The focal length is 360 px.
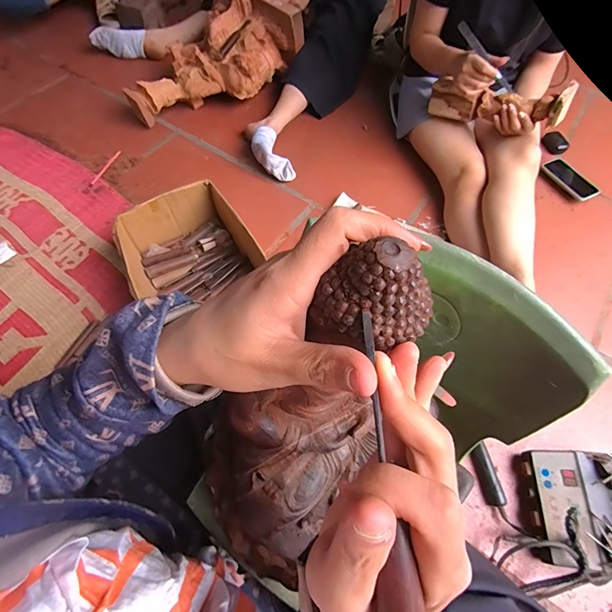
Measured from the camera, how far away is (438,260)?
0.32 metres

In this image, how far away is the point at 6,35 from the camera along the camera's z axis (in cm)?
123.5

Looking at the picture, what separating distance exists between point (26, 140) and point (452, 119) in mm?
1182

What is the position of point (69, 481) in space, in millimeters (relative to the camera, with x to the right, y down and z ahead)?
(-184, 136, 280)

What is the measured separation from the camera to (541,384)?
0.32 meters

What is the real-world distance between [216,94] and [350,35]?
430mm

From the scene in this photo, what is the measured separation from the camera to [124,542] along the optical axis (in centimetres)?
25.1

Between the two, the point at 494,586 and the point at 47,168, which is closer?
the point at 494,586

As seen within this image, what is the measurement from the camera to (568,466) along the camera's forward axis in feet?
2.03

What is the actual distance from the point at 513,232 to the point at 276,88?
84.0cm

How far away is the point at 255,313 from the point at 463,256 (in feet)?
0.71

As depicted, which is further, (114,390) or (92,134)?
(92,134)

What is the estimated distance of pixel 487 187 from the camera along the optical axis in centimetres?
84.9

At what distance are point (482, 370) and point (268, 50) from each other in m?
1.12

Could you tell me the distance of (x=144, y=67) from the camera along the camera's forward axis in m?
1.25

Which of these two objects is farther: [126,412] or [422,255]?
[422,255]

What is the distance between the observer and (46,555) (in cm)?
21.2

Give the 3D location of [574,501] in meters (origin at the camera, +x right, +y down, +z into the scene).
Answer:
(0.441, 0.322, 0.593)

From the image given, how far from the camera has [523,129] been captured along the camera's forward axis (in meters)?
0.83

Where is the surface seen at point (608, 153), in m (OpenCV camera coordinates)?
(0.872, -0.439, 1.042)

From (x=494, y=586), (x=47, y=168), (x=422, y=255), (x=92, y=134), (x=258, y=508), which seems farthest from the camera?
(x=92, y=134)

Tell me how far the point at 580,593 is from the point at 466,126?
0.99 metres

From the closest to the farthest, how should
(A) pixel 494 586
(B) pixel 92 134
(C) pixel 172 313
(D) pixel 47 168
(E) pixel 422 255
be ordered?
1. (C) pixel 172 313
2. (E) pixel 422 255
3. (A) pixel 494 586
4. (D) pixel 47 168
5. (B) pixel 92 134
